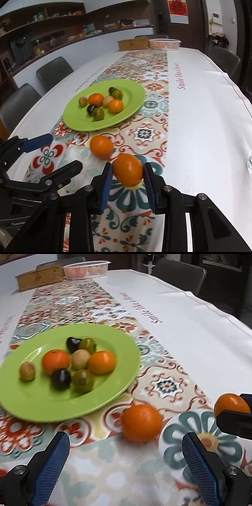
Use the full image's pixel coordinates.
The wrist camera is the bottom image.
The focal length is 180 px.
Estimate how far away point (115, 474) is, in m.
0.153
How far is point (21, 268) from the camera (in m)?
1.289
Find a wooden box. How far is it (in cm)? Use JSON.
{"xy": [40, 277], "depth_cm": 74.3}
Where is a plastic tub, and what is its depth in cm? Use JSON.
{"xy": [85, 268], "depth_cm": 75.8}
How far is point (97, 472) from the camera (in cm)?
15.4
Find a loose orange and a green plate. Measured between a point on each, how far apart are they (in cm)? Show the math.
Loose orange: at (141, 423), depth ~ 15.7 cm
Green plate: at (35, 399), depth ~ 20.7 cm
Gap in the image plane ~ 12.9 cm
Depth gap = 20.7 - 15.7 = 5.0 cm
Total distance = sqrt(gap in the image plane**2 + depth gap**2) = sqrt(12.9**2 + 5.0**2) = 13.8 cm
